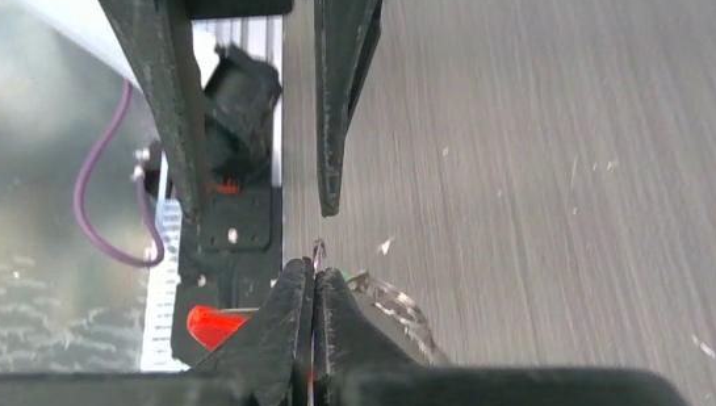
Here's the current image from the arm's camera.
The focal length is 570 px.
Tell me how far into the scene the point at [269, 13] sits, measured from the camera.
Answer:
8.0 inches.
From the camera's point of view, which is nearer: the point at [107, 398] or the point at [515, 283]?
Answer:
The point at [107, 398].
Find which of the point at [590, 111] and the point at [242, 82] lies farther from the camera.
Answer:
The point at [590, 111].
Estimate how far from the lens the point at [208, 105] is.
Answer:
17.4 inches.
Is the point at [0, 181] more distant from the camera than 13 inches?
Answer:
Yes.
Distance, the point at [590, 111] to the point at [208, 105]?
Answer:
15.7 inches.
